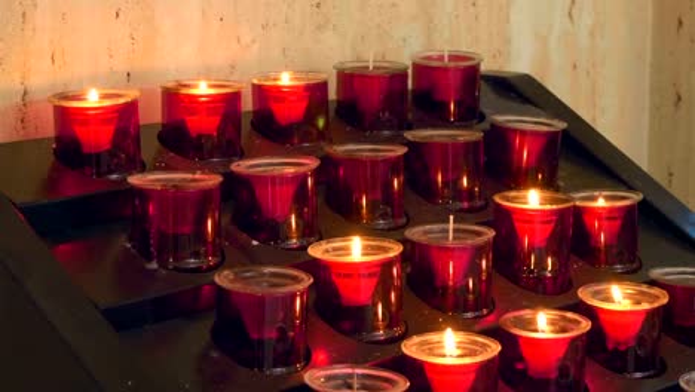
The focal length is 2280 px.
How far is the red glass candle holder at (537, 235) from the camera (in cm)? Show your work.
Endpoints: (534, 188), (534, 292)
Physical size ≈ 7.6 cm
Apparent size = 292 - 188 = 104 px
Distance = focal length × physical size / apparent size = 2280 × 7.6 / 104 = 166.6 cm
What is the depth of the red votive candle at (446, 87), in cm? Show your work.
Endpoints: (446, 49), (446, 124)
Physical size ≈ 5.9 cm
Apparent size = 124 - 49 = 75 px
Distance = focal length × physical size / apparent size = 2280 × 5.9 / 75 = 179.4 cm
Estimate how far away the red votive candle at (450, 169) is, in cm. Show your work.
Endpoints: (406, 169), (484, 169)
Physical size ≈ 5.9 cm
Apparent size = 484 - 406 = 78 px
Distance = focal length × physical size / apparent size = 2280 × 5.9 / 78 = 172.5 cm
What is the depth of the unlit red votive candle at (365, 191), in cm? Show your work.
Endpoints: (365, 143), (366, 226)
Physical size ≈ 6.1 cm
Apparent size = √((366 - 365)² + (226 - 143)²) = 83 px
Distance = focal length × physical size / apparent size = 2280 × 6.1 / 83 = 167.6 cm
